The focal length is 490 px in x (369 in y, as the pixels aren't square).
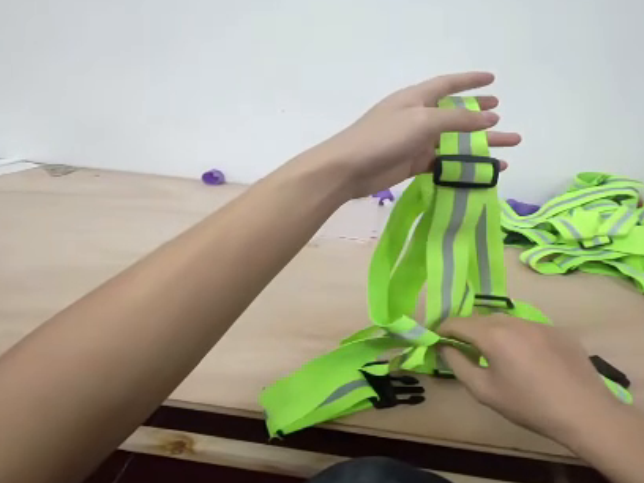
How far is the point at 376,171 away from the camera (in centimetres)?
27.0

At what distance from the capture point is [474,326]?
1.190 ft

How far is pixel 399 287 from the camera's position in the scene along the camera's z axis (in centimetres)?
42.1

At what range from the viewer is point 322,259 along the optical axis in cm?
71.9

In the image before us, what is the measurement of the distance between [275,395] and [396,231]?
18.9 centimetres

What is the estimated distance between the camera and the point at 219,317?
0.264 m

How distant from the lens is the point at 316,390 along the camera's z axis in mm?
401

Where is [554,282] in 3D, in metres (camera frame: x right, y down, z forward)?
(0.340, 0.074, 0.718)

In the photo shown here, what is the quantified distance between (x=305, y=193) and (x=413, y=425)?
33.7 centimetres

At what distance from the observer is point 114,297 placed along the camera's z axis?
23.8 centimetres

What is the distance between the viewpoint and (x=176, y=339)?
24.7cm

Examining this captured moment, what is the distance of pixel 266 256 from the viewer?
0.266m

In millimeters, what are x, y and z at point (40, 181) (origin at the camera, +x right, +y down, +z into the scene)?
(-534, -157, 949)

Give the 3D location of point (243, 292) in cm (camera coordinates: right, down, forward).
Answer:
(-4.0, 3.3, 26.8)
